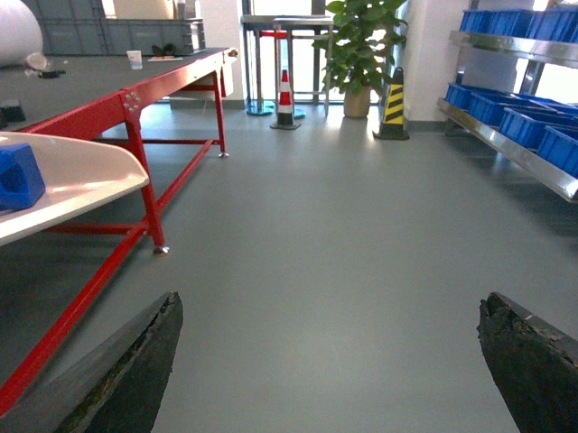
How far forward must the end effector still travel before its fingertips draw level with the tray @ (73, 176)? 8.5 in.
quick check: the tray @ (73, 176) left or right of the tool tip Left.
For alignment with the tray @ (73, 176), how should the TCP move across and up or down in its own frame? 8.3 in to the left, 2.1 in down.
